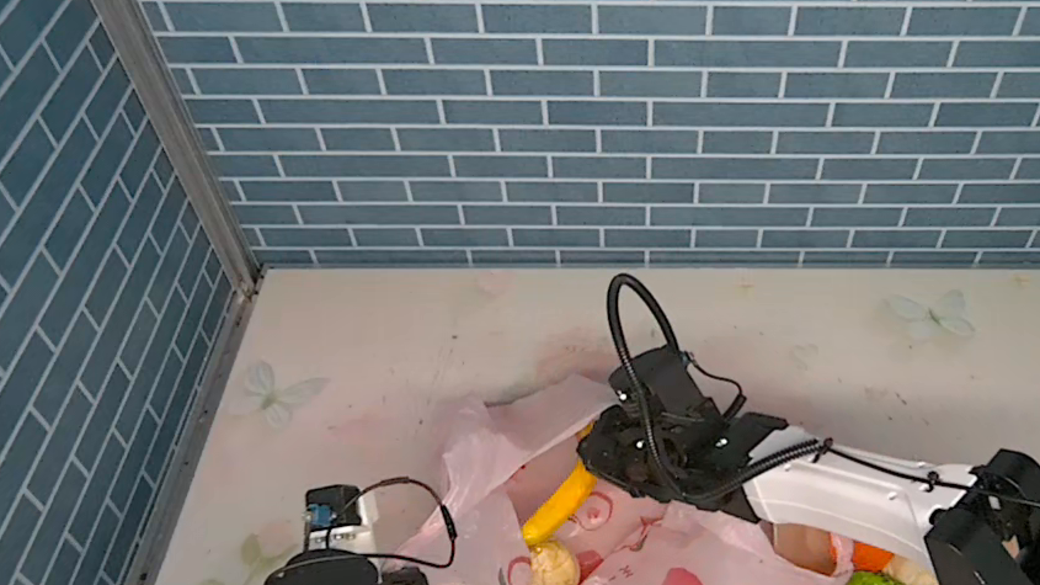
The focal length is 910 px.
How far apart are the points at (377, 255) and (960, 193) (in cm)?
79.1
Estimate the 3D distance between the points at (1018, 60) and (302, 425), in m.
0.93
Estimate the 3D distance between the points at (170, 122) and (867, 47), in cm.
80.6
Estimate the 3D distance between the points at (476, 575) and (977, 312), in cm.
76.6
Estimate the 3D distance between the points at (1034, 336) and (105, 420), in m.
1.11
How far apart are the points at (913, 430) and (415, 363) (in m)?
0.61
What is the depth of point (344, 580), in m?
0.56
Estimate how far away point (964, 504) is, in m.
0.56
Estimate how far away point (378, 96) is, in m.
1.06
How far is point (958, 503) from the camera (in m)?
0.56
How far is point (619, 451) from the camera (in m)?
0.85
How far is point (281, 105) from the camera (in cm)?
107.3
